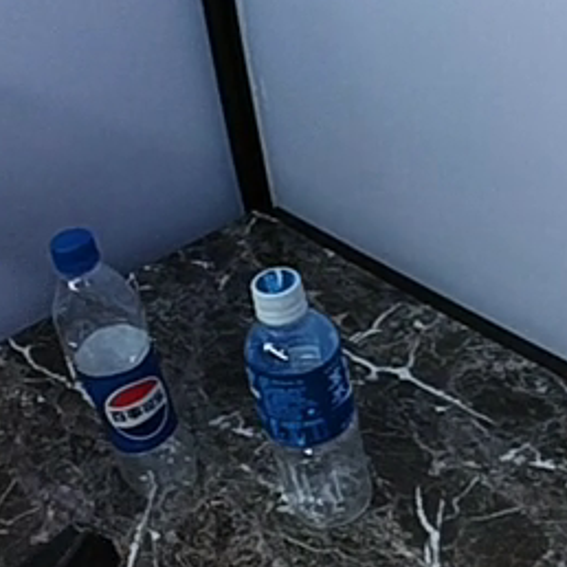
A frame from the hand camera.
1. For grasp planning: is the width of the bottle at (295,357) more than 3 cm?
Yep.
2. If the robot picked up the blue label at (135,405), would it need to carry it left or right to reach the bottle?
Right.
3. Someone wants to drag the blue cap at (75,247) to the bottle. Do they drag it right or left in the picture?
Right.
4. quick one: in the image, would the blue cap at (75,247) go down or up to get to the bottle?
Down.
